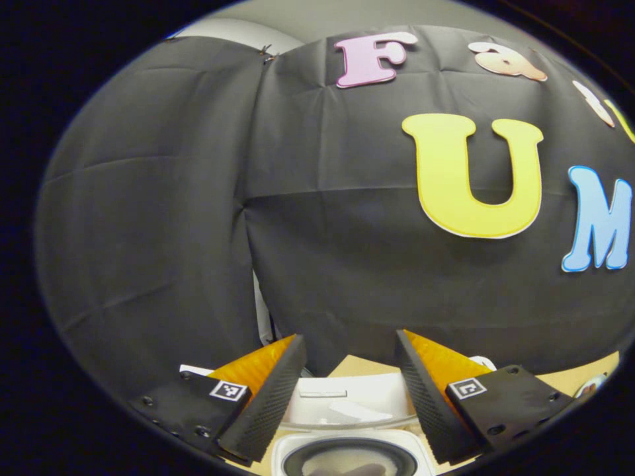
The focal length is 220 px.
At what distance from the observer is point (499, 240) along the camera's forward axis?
0.36 meters

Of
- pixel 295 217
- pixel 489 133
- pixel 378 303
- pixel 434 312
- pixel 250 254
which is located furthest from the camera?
pixel 250 254

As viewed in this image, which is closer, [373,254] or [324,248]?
[373,254]

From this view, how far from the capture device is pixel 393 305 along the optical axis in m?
0.52

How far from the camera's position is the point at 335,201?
564mm

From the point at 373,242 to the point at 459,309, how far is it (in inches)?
12.29

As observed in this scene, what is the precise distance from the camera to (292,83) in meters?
0.59

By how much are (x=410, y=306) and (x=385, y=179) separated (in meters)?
0.39

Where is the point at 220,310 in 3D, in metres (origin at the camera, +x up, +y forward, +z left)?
(-0.272, 0.627, 0.337)

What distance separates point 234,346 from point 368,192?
29.61 inches

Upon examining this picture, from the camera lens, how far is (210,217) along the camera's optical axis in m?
0.61

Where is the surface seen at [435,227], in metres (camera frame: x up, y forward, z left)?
(0.028, 0.441, -0.276)

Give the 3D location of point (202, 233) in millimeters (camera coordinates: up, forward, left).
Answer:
(16, 587, 357)

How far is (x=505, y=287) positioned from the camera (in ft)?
1.18

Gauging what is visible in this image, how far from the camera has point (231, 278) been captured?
2.217ft

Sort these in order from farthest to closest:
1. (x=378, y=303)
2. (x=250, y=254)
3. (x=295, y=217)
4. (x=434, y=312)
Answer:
(x=250, y=254)
(x=295, y=217)
(x=378, y=303)
(x=434, y=312)

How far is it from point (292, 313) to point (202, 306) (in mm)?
317

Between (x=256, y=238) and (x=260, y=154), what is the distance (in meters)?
0.34

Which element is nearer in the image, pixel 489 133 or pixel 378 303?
pixel 489 133

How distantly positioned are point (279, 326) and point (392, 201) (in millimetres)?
673

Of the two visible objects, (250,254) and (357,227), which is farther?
(250,254)

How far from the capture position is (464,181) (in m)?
0.38

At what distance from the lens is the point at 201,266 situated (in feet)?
1.91
